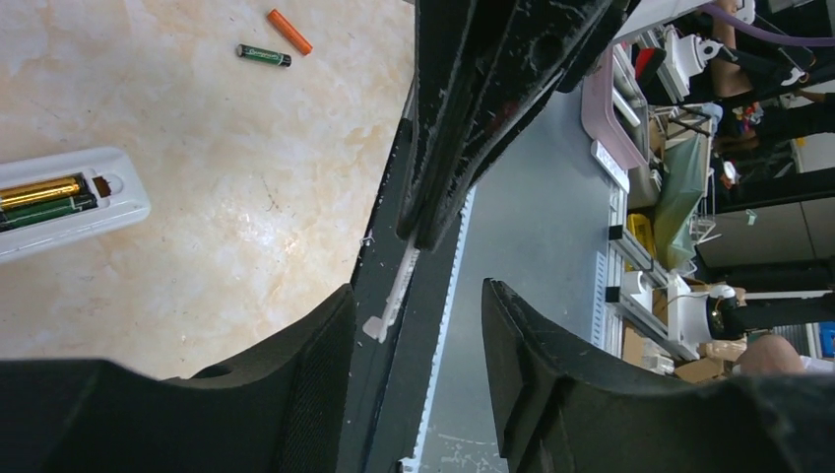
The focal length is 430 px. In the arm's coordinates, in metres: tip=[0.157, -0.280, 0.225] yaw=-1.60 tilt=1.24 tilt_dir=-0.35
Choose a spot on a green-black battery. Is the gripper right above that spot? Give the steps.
Green-black battery: pixel (32, 214)
Going straight down, the gripper lands at: (221, 317)
Offset right in the image ≈ -0.110 m
Offset up in the image ≈ 0.048 m
Image right, in the arm's axes = (cos(yaw), sin(yaw)) = (cos(-1.60), sin(-1.60)) = (-0.029, -1.000)
Image up, in the arm's axes = (-sin(yaw), cos(yaw)) = (1.000, -0.029)
Move = offset right * image right + offset up * image up = -0.110 * (-0.029, -1.000) + 0.048 * (1.000, -0.029) = (0.051, 0.109) m
Target = tip + move = (0.157, -0.280) + (0.051, 0.109) = (0.208, -0.171) m
Distance to move = sqrt(0.051^2 + 0.109^2) = 0.120 m
Lined up (within 0.02 m)? 0.120 >= 0.02, so no
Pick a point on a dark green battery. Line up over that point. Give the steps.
Dark green battery: pixel (259, 54)
Going straight down, the gripper lands at: (221, 317)
Offset right in the image ≈ 0.001 m
Offset up in the image ≈ 0.209 m
Image right, in the arm's axes = (cos(yaw), sin(yaw)) = (cos(-1.60), sin(-1.60)) = (-0.029, -1.000)
Image up, in the arm's axes = (-sin(yaw), cos(yaw)) = (1.000, -0.029)
Move = offset right * image right + offset up * image up = 0.001 * (-0.029, -1.000) + 0.209 * (1.000, -0.029) = (0.209, -0.007) m
Target = tip + move = (0.157, -0.280) + (0.209, -0.007) = (0.366, -0.287) m
Distance to move = sqrt(0.209^2 + (-0.007)^2) = 0.209 m
Lined up already (within 0.02 m)? 0.209 >= 0.02, so no
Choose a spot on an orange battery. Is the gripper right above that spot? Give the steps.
Orange battery: pixel (280, 22)
Going straight down, the gripper lands at: (221, 317)
Offset right in the image ≈ 0.014 m
Offset up in the image ≈ 0.249 m
Image right, in the arm's axes = (cos(yaw), sin(yaw)) = (cos(-1.60), sin(-1.60)) = (-0.029, -1.000)
Image up, in the arm's axes = (-sin(yaw), cos(yaw)) = (1.000, -0.029)
Move = offset right * image right + offset up * image up = 0.014 * (-0.029, -1.000) + 0.249 * (1.000, -0.029) = (0.249, -0.021) m
Target = tip + move = (0.157, -0.280) + (0.249, -0.021) = (0.406, -0.301) m
Distance to move = sqrt(0.249^2 + (-0.021)^2) = 0.250 m
Lined up (within 0.02 m)? 0.250 >= 0.02, so no
